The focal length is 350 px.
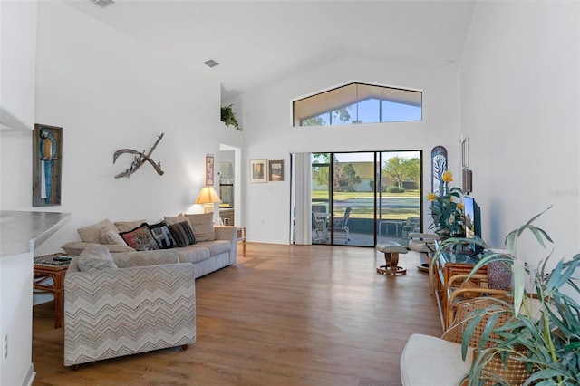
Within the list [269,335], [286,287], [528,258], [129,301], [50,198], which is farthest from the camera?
[286,287]

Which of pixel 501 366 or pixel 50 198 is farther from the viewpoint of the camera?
pixel 50 198

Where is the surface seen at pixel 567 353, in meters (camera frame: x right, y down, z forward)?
(0.81, 0.47, 1.03)

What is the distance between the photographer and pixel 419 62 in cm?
691

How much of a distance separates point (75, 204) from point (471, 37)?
5555 mm

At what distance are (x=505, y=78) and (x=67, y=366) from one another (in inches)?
156

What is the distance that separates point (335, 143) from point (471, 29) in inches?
139

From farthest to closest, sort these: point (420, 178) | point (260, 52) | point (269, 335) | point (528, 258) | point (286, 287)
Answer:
point (420, 178) > point (260, 52) > point (286, 287) > point (269, 335) > point (528, 258)

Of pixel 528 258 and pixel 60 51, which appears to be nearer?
pixel 528 258

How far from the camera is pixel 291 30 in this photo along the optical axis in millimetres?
5555

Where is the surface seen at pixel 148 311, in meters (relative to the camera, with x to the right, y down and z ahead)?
(-1.08, 0.90, 2.69)

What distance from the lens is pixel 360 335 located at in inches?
123

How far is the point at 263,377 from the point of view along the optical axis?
7.95ft

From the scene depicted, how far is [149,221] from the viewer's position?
18.0ft

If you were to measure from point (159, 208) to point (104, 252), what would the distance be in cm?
290

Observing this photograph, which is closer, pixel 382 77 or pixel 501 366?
pixel 501 366

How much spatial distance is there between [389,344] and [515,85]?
7.25ft

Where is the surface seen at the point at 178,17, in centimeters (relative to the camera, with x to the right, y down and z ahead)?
(-150, -235, 472)

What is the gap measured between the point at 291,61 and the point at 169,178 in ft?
10.9

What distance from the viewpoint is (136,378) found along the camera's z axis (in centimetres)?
240

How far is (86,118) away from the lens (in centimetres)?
444

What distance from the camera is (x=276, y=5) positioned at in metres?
4.73

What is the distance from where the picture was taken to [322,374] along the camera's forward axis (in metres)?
2.46
